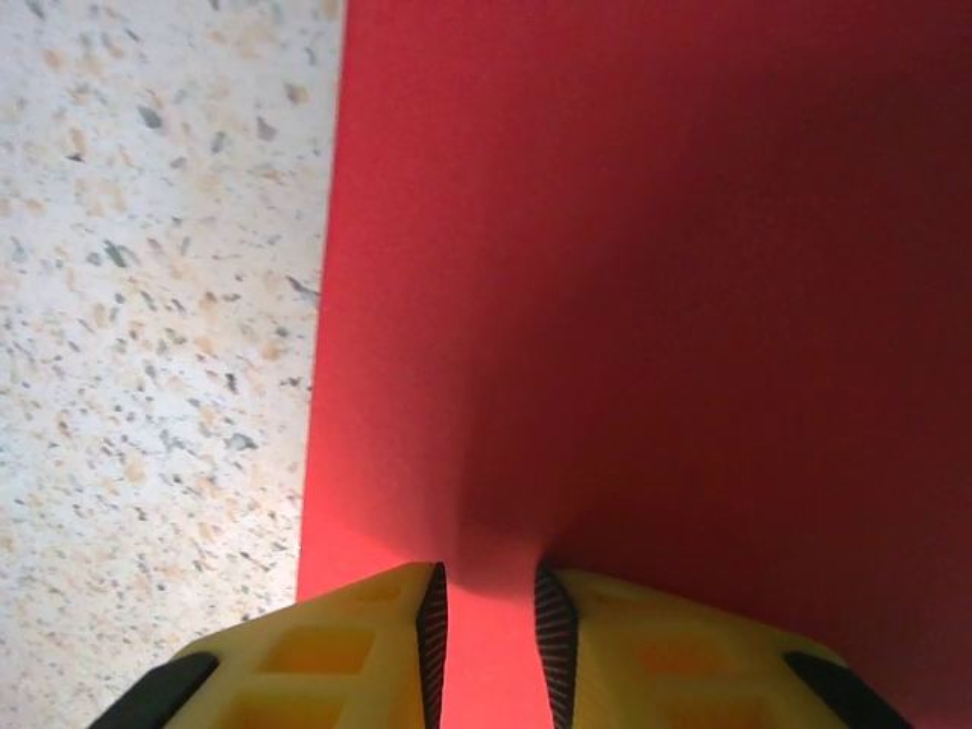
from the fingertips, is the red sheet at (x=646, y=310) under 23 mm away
no
